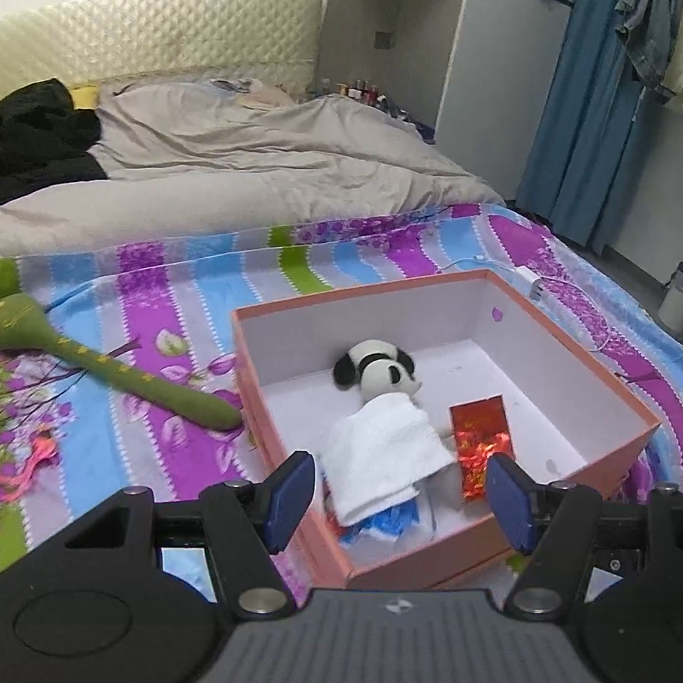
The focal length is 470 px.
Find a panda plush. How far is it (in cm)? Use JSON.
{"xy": [376, 369], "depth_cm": 51.0}
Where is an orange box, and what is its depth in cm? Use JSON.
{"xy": [633, 412], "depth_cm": 43.5}
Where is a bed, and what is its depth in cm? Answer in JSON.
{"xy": [167, 362], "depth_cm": 52.8}
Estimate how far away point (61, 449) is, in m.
0.404
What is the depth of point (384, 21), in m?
1.822
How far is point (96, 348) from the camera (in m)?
0.521
